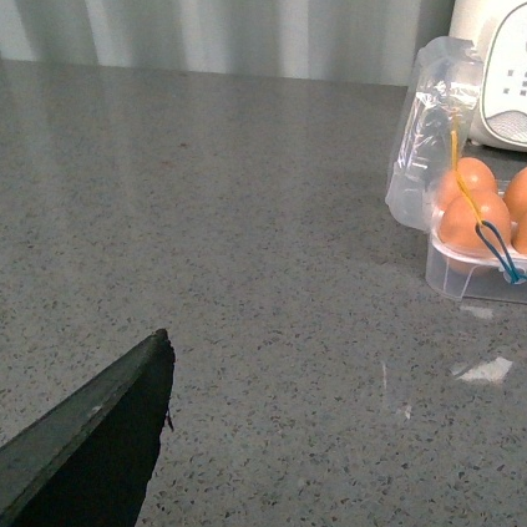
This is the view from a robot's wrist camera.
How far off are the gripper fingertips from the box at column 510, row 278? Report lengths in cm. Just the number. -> 21.2
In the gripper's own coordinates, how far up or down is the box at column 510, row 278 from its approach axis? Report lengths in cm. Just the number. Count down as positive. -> 9.3
